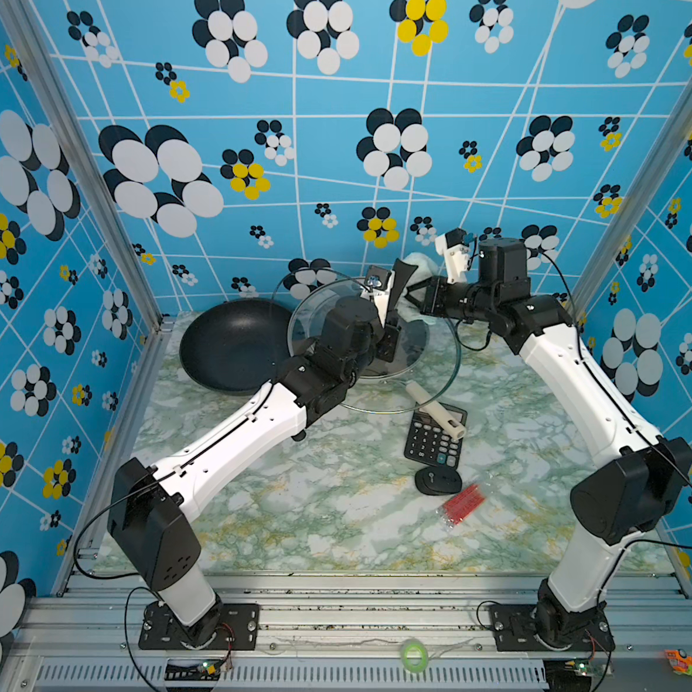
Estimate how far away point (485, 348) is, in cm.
70.0
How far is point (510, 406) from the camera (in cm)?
104.6
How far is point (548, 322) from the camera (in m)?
0.572
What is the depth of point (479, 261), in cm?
63.9
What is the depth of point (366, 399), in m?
1.060
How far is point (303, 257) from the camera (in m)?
1.116
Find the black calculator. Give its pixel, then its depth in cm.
(430, 432), 97.5 cm
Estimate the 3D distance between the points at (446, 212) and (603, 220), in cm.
37.0
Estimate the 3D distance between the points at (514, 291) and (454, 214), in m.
0.474
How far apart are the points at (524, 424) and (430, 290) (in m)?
0.506
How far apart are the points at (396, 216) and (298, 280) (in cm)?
31.3
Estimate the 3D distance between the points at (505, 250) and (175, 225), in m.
0.784
